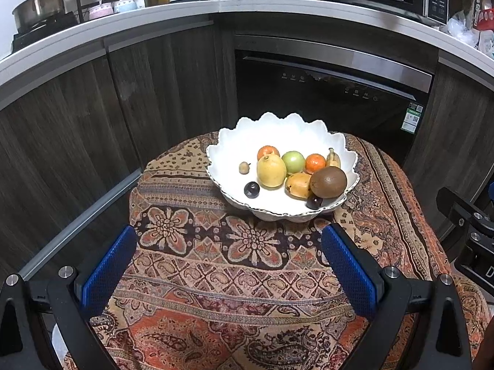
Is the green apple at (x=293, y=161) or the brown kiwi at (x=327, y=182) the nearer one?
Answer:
the brown kiwi
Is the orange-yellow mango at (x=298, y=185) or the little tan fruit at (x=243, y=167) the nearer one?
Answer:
the orange-yellow mango
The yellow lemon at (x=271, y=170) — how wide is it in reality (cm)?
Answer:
about 5.3 centimeters
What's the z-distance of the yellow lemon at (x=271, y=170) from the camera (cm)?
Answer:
about 38.6 centimeters
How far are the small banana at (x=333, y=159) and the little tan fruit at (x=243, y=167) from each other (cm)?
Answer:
about 17.7 centimeters
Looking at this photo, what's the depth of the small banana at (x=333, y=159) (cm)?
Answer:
about 40.1 centimeters
